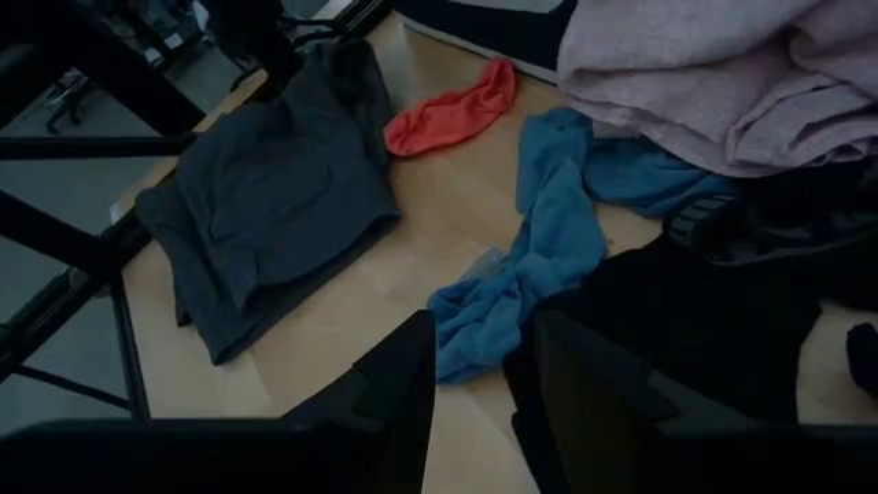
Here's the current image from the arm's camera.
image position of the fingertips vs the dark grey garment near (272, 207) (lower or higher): lower
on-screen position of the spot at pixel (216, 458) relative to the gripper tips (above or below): below
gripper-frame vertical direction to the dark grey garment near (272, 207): down
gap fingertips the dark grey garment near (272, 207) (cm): 40.2
